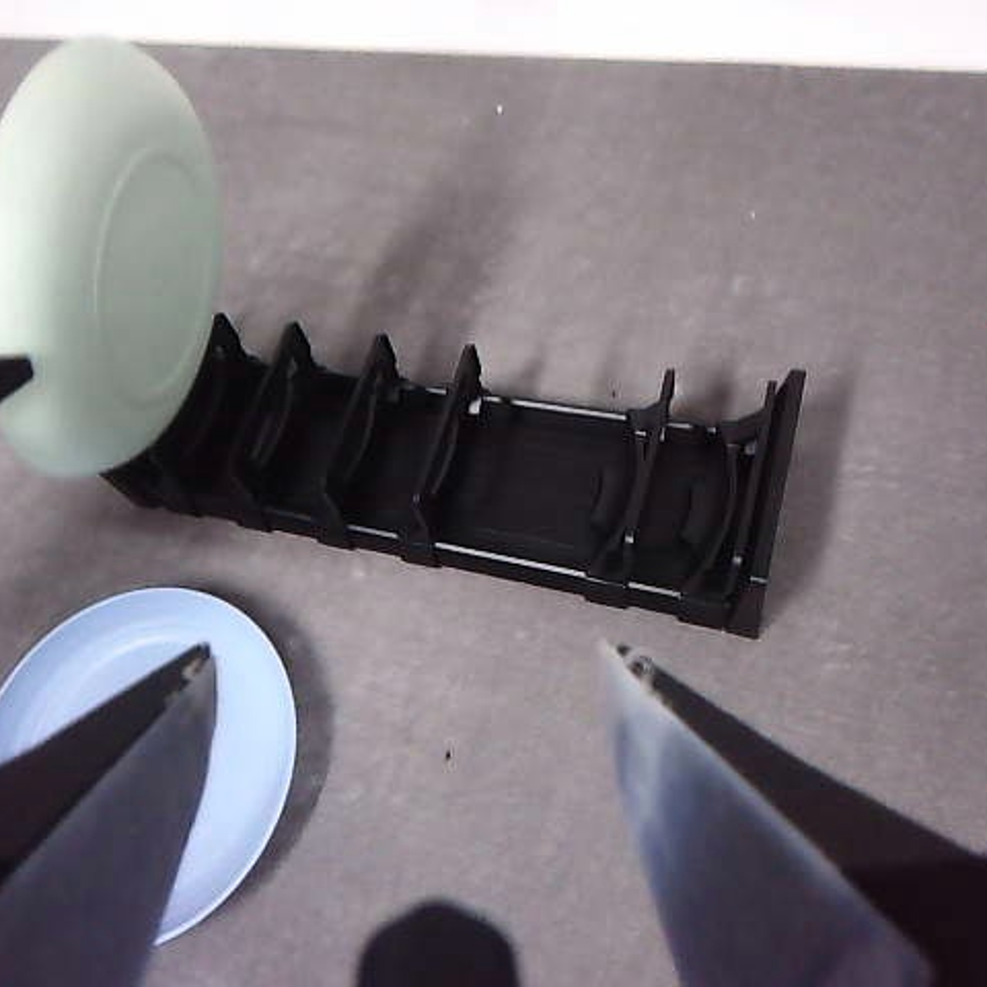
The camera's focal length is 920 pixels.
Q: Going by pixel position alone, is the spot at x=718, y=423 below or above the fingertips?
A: above
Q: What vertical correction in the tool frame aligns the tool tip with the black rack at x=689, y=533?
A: down 134 millimetres
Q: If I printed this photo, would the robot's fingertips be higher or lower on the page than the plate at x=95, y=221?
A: lower
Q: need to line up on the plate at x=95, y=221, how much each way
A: left 140 millimetres, up 36 millimetres
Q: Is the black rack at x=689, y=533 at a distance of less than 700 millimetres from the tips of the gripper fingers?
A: yep
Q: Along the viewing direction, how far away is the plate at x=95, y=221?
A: around 397 millimetres
